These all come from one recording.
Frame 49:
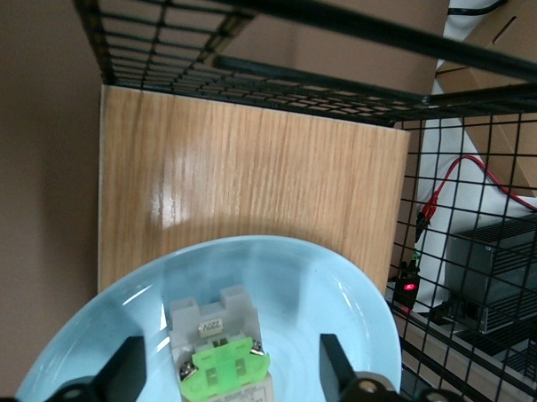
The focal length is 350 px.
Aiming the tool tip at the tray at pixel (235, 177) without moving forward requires 0 centimeters right and 8 centimeters up.
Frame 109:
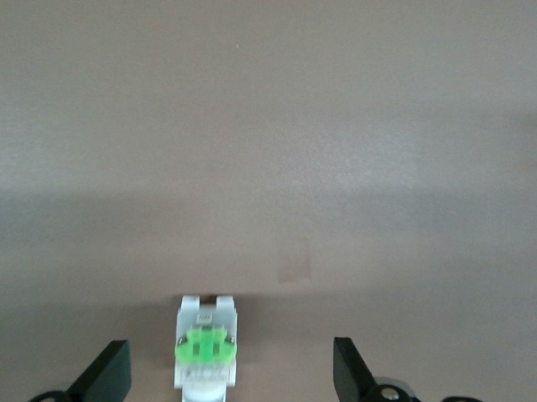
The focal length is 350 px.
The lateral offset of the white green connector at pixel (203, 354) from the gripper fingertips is 2 centimeters left.
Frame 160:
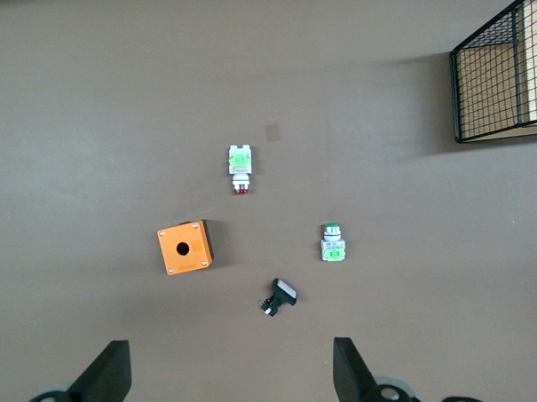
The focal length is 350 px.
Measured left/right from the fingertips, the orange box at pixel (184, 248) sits 11 centimeters left.
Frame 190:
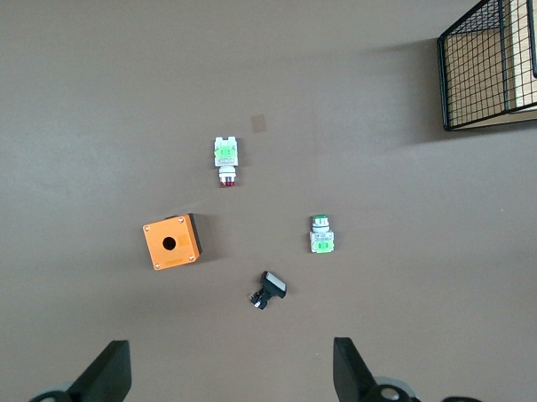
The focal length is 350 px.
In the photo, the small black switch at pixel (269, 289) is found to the right of the gripper.
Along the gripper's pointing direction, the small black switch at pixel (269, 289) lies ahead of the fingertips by 42 centimeters.
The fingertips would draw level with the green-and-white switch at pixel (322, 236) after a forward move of 42 centimeters.
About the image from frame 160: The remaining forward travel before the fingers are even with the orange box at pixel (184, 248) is 41 centimeters.
